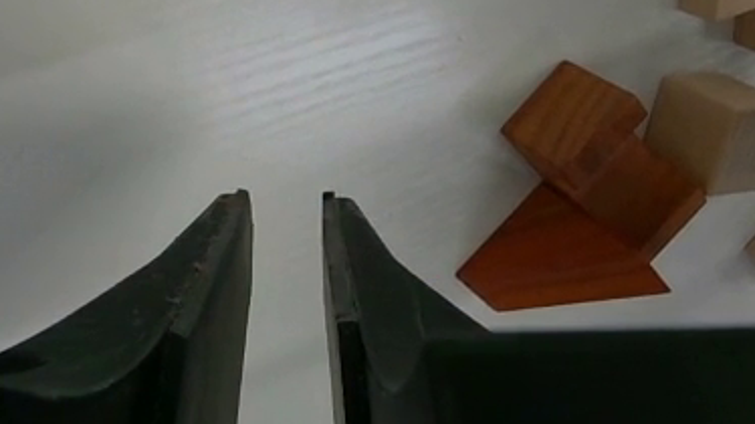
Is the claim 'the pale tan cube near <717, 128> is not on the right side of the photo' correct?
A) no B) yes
A
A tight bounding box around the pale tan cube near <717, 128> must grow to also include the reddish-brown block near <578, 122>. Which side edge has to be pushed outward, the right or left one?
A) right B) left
B
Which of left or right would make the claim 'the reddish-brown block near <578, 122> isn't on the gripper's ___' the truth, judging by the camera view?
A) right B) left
B
